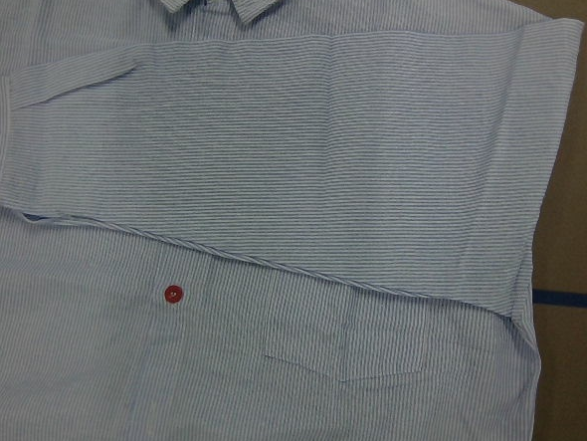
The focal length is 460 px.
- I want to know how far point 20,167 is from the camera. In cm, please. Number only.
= 35.3
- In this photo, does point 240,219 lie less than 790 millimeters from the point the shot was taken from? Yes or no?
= Yes
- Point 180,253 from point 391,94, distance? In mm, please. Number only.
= 197
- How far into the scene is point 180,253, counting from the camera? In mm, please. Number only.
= 341
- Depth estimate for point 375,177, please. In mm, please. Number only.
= 335
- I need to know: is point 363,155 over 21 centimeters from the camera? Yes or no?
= Yes
